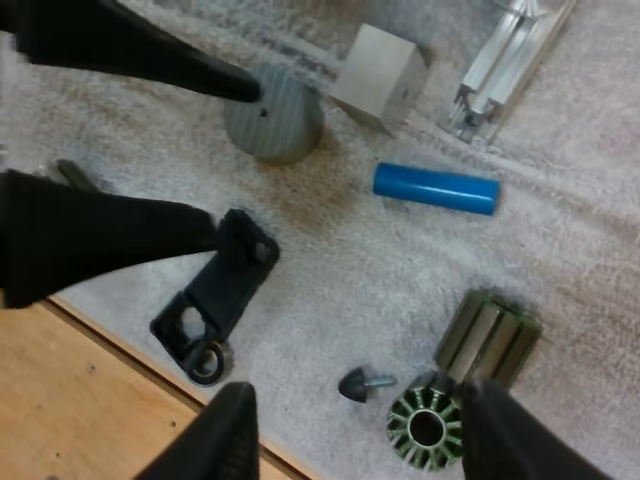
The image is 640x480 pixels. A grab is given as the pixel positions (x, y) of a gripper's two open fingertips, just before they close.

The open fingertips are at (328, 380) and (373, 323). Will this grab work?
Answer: No

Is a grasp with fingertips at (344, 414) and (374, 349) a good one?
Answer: Yes

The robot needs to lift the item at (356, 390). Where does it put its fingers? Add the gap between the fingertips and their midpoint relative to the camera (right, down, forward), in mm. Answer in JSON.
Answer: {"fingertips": [[332, 428], [390, 336]], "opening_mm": 64, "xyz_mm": [19, 75, 343]}

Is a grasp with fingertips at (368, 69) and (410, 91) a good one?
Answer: No

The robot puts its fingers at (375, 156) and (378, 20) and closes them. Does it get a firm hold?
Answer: Yes

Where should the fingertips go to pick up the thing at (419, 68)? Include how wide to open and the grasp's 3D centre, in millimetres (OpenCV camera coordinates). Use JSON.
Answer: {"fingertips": [[366, 143], [406, 31]], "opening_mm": 61, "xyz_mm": [31, -87, 328]}

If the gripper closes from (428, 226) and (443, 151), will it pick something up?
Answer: Yes

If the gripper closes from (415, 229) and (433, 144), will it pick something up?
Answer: Yes

